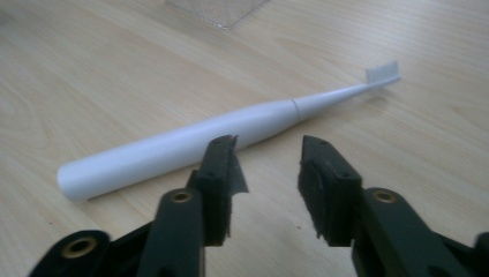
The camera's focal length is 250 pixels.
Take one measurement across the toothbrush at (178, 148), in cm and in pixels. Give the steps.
True span ~ 23.2 cm
Endpoints: (59, 186), (396, 81)
Span in the image = sqrt((396 - 59)**2 + (186 - 81)**2) = 353 px
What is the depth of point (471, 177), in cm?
15.0
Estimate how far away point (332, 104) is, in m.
0.17
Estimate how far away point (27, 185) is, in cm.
17.3
